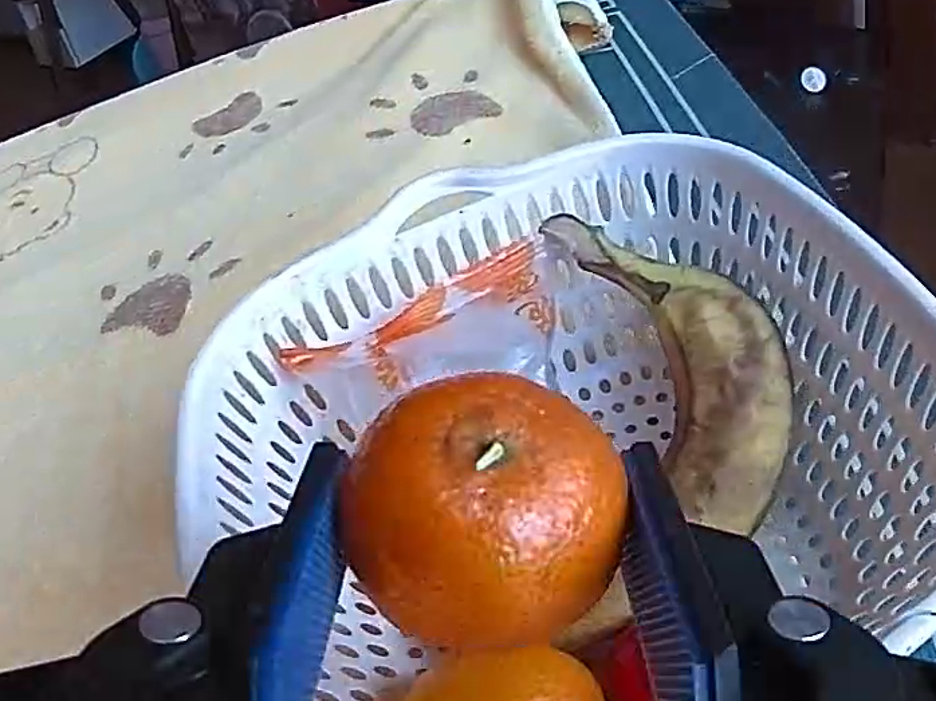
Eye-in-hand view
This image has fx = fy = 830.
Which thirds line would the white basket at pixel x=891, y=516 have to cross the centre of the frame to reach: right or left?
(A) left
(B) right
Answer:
A
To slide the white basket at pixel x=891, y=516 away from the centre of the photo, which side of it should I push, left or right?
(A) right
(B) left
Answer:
B
